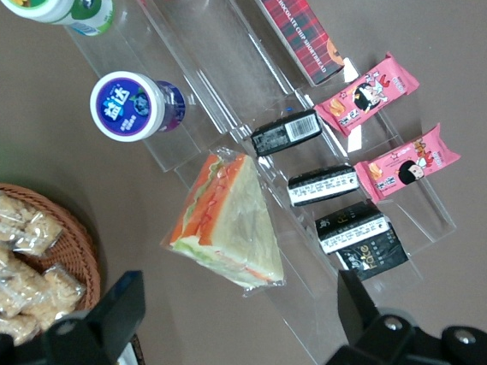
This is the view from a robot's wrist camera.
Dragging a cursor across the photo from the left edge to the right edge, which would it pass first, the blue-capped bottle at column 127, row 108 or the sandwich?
the blue-capped bottle
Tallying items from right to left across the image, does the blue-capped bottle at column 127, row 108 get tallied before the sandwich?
no
